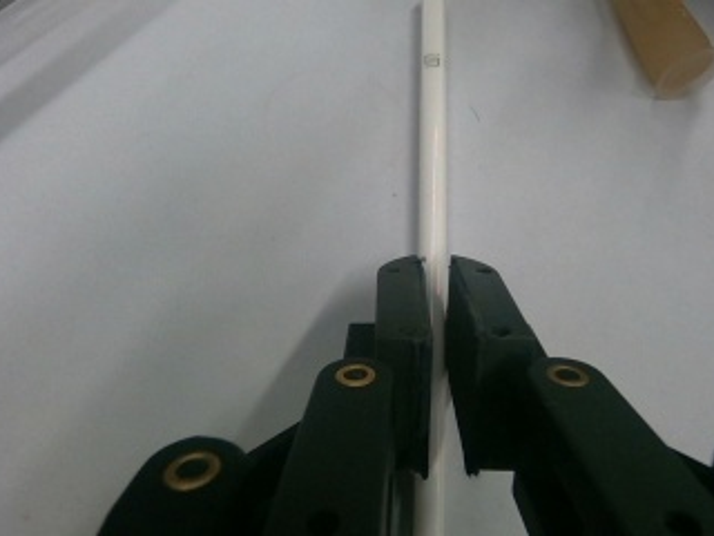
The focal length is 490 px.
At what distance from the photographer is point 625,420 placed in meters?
0.058

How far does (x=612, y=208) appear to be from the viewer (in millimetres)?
132

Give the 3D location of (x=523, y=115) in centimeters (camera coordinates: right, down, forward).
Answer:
(5.0, -4.6, 14.3)

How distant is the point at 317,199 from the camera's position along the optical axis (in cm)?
12.2

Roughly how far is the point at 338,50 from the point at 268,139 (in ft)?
0.129

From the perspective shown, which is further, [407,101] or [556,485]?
[407,101]

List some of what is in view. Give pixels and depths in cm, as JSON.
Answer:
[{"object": "stick", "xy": [431, 135], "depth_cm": 13.5}]

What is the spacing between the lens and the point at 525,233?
12.5cm

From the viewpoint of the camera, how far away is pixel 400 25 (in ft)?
0.499

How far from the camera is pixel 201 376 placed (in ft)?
0.334

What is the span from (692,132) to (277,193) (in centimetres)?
13.3

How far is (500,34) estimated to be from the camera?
0.513 feet

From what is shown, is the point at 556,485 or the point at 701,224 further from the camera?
the point at 701,224

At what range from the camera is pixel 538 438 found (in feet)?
0.209

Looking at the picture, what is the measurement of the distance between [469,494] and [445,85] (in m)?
0.112

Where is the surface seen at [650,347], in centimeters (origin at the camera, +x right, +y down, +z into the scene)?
(7.3, 2.0, 11.5)

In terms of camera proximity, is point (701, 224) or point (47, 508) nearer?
point (47, 508)

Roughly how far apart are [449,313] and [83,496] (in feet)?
0.246
